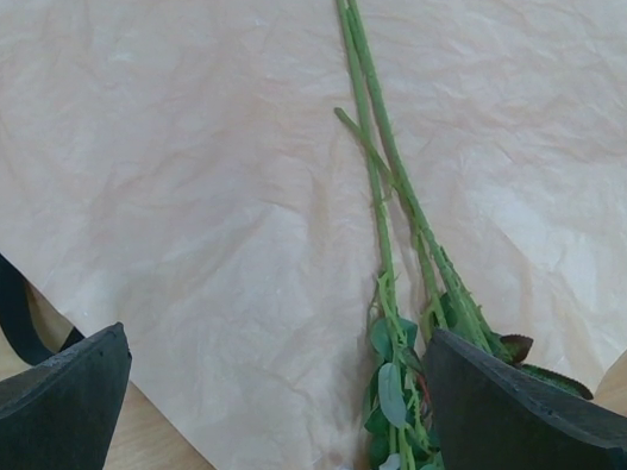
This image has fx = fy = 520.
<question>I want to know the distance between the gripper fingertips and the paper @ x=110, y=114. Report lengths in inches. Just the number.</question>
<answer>9.8</answer>
